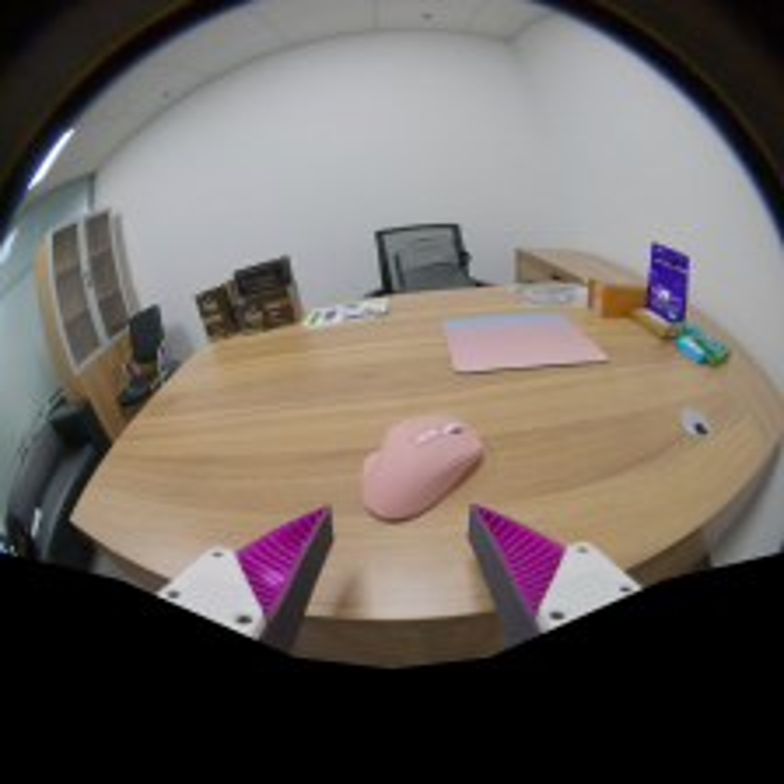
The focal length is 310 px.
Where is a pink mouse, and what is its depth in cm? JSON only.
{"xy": [421, 467], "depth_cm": 24.4}
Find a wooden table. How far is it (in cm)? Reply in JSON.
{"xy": [246, 421], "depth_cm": 39.1}
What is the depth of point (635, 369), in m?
0.365
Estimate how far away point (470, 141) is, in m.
1.315
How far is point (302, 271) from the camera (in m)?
1.787
